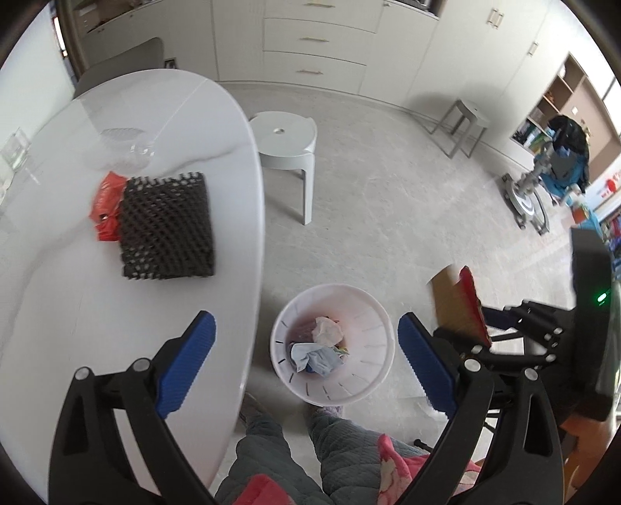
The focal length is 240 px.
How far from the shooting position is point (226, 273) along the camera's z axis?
0.806 feet

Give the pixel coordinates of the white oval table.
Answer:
[58,291]

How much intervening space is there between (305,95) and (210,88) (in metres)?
1.539

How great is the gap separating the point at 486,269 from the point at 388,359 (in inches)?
46.54

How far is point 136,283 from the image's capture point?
0.227m

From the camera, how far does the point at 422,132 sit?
5.205 ft

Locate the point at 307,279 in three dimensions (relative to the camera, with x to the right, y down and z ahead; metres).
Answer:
(0.007, 0.113, 1.029)

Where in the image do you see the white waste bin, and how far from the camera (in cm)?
(382,330), 48.5 cm

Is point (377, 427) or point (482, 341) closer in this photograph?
point (482, 341)

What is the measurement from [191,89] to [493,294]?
1.657 meters

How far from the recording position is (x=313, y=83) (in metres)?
1.581

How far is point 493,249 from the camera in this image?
122.6 centimetres

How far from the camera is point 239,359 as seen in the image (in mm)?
214

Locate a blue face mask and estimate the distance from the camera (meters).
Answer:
(314, 357), 0.611 meters

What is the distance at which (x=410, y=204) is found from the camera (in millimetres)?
1259

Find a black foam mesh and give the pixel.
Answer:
(167, 225)

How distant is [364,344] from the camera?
0.558 metres

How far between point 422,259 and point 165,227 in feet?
3.859

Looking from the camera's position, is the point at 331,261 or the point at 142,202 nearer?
the point at 142,202

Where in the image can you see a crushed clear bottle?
(128, 148)

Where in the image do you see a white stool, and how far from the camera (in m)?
(285, 140), 0.767 m

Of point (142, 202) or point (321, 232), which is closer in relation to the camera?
point (142, 202)

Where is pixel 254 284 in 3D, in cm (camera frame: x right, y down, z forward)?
(-5.4, 3.2, 24.5)
